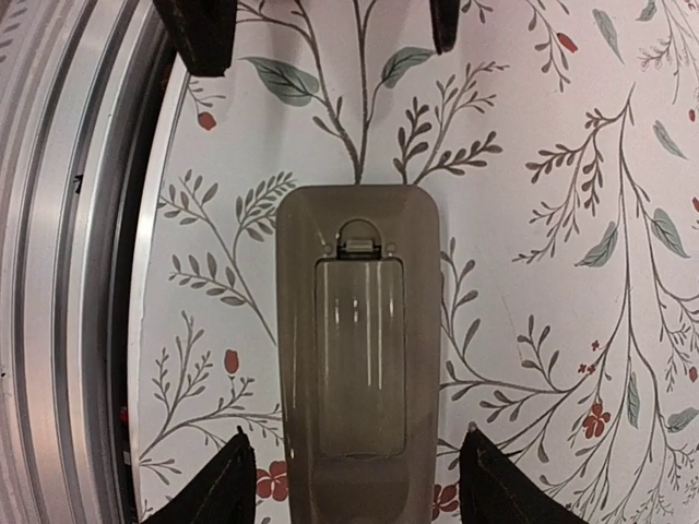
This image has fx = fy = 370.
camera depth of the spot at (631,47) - 5.0 inches
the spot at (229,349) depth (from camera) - 4.8 inches
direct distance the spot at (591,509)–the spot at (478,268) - 5.2 inches
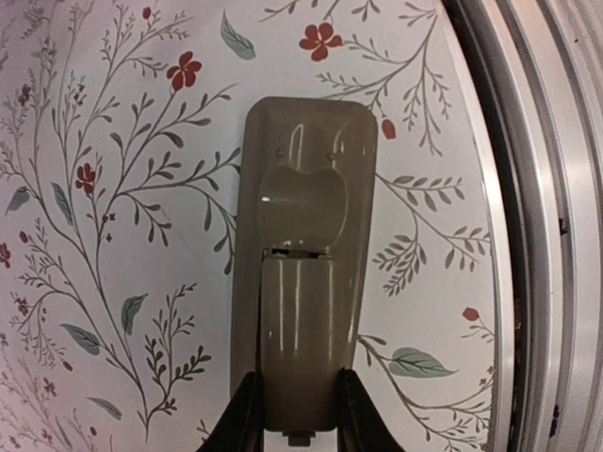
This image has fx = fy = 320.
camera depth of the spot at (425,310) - 5.0 inches
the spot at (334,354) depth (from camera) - 3.6 inches
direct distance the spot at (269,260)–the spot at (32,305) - 6.8 inches
